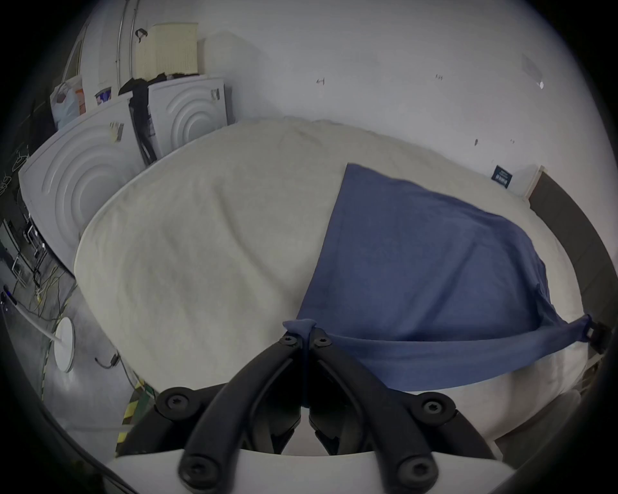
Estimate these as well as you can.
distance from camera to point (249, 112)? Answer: 39.1 inches
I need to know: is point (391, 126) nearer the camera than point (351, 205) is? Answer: no
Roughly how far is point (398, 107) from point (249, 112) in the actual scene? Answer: 37.5 inches
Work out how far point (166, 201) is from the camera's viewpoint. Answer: 12.0 inches
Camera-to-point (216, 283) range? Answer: 7.8 inches
